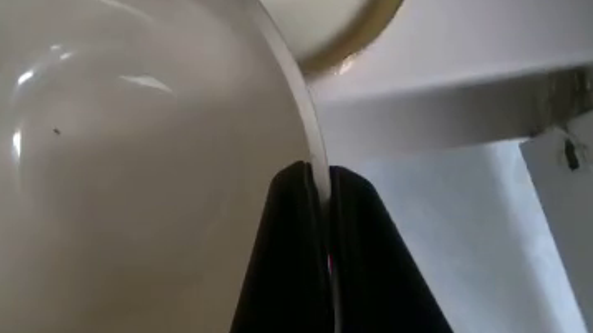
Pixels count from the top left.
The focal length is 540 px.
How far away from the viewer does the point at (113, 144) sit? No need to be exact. 193 mm.
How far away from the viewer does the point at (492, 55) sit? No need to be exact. 291 mm.
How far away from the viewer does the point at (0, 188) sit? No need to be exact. 194 mm.
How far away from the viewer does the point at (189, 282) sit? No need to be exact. 189 mm.
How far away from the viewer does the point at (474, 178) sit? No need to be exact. 701 mm.
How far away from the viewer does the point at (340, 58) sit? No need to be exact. 303 mm.
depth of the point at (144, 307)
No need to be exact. 191 mm.
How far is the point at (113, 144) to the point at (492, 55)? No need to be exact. 201 mm.
